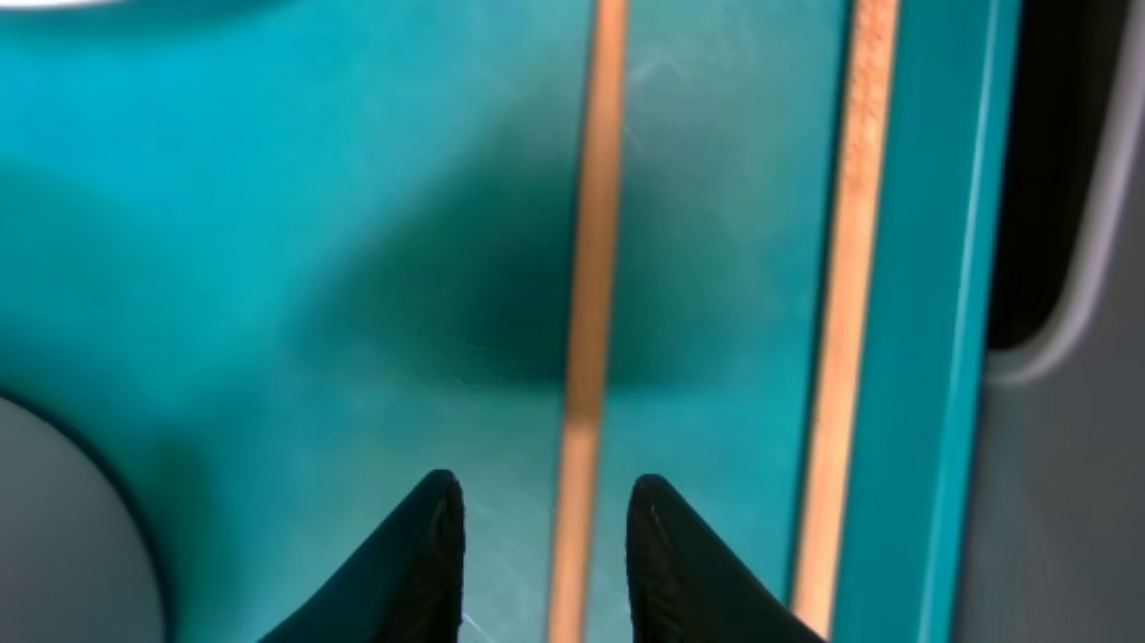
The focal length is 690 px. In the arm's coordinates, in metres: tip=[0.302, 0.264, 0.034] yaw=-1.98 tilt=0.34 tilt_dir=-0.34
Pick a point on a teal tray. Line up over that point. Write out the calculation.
Teal tray: pixel (221, 178)
Spot straight below the gripper: (546, 425)
Offset right in the image ≈ -0.064 m
Offset up in the image ≈ 0.046 m
Image right, in the arm's axes = (cos(yaw), sin(yaw)) = (cos(-1.98), sin(-1.98)) = (-0.398, -0.917)
Image up, in the arm's axes = (-sin(yaw), cos(yaw)) = (0.917, -0.398)
Move = offset right · image right + offset up · image up = -0.064 · (-0.398, -0.917) + 0.046 · (0.917, -0.398) = (0.068, 0.040) m
Target = tip + move = (0.302, 0.264) + (0.068, 0.040) = (0.370, 0.304) m
Distance to move = √(0.068² + 0.040²) = 0.079 m
Lined up before the move (within 0.02 m)? 0.079 ≥ 0.02, so no
